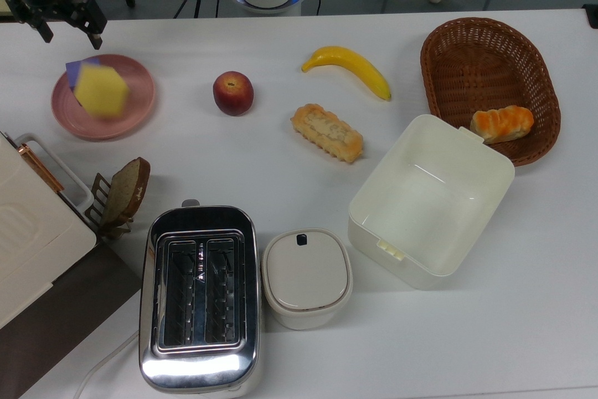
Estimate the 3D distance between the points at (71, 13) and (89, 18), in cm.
3.0
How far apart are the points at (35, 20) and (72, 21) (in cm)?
6.9
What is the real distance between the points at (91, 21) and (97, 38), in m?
0.048
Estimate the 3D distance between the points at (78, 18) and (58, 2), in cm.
4.0
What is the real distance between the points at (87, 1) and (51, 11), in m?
0.062
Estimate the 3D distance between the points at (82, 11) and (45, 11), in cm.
6.7
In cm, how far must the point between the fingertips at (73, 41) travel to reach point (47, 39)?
4.4
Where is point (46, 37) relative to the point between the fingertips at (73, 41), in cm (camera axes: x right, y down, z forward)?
-4.3, -0.4, -1.1
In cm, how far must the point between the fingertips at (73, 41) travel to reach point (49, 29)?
4.6
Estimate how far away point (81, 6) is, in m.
0.773
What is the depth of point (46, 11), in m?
0.798
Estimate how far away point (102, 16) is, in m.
0.815
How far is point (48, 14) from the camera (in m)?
0.803
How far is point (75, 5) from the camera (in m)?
0.783
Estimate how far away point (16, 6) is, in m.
0.801
